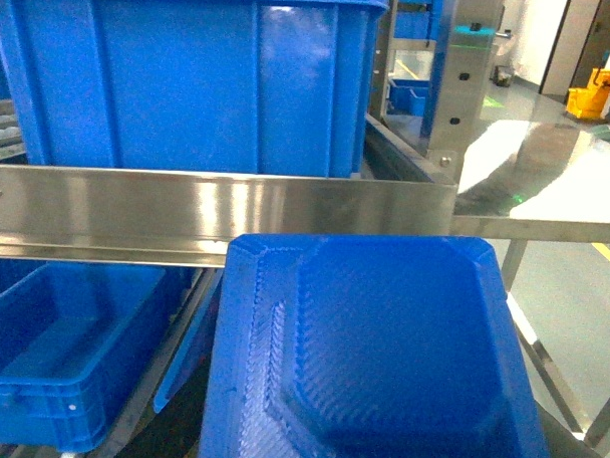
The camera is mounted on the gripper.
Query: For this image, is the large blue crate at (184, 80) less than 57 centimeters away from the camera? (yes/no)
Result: yes
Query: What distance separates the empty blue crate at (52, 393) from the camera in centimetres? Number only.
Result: 65.3
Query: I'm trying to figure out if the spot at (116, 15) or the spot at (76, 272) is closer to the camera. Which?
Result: spot at (116, 15)
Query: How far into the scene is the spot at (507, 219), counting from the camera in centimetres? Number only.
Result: 63.5
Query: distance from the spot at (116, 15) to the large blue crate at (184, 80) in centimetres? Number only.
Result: 6.9
